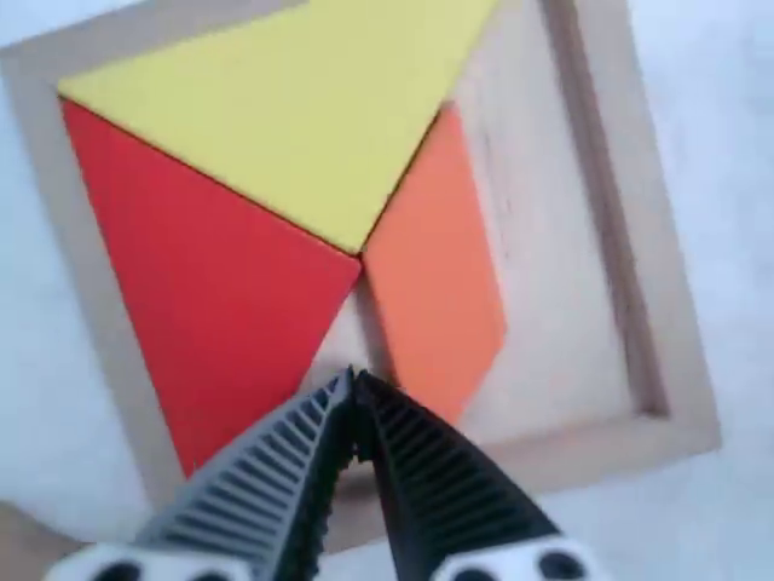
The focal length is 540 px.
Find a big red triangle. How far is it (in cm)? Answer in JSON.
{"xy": [204, 314], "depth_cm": 11.5}
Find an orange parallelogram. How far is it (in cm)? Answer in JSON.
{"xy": [434, 279], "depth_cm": 11.4}
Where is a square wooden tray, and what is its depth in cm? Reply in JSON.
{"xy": [671, 352], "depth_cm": 11.6}
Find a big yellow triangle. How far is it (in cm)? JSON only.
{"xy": [304, 109], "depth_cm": 11.0}
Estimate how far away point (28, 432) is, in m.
0.124
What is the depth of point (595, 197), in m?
0.115
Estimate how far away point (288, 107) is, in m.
0.110
